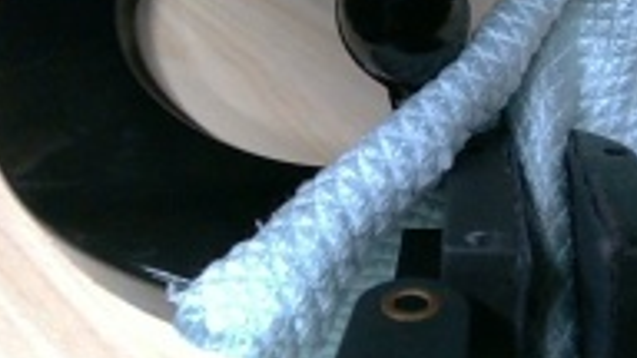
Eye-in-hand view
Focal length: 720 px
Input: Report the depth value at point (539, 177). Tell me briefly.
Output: 0.093 metres, roughly.
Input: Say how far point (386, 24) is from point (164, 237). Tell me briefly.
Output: Best guess: 0.060 metres.
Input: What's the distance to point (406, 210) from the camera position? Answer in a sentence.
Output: It's roughly 0.097 metres from the lens.
